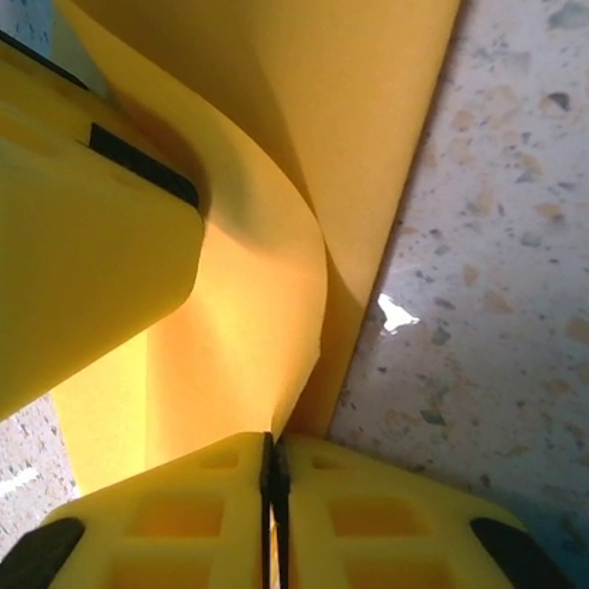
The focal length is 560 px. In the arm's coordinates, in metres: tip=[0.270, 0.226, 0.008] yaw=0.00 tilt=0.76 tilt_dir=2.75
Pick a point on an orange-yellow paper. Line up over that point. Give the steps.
Orange-yellow paper: pixel (273, 41)
Spot straight below the gripper: (286, 454)
Gap right in the picture ≈ 0.003 m
Gap up in the picture ≈ 0.066 m
Picture right, in the arm's axes = (cos(yaw), sin(yaw)) = (cos(0.00), sin(0.00)) = (1.000, 0.000)
Picture up, in the arm's axes = (-sin(yaw), cos(yaw)) = (0.000, 1.000)
Move = gap right · picture right + gap up · picture up = 0.003 · (1.000, 0.000) + 0.066 · (0.000, 1.000) = (0.003, 0.066) m
Goal = tip + move = (0.270, 0.226) + (0.003, 0.066) = (0.273, 0.292) m
Length of the move = √(0.003² + 0.066²) = 0.066 m
Lined up already (within 0.02 m)? 0.066 ≥ 0.02, so no
